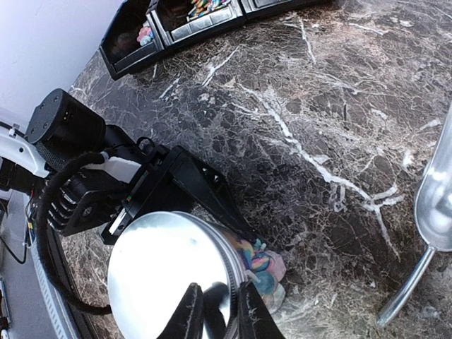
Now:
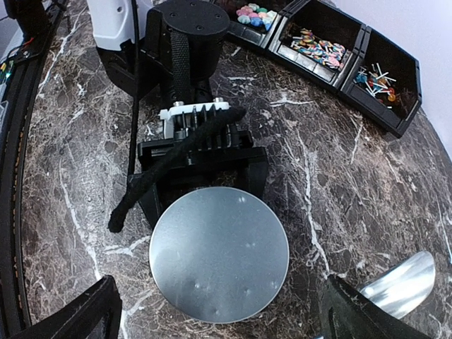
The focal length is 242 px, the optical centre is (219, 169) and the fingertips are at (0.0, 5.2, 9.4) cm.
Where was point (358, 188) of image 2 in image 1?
[341, 79]
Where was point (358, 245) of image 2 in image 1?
[387, 140]
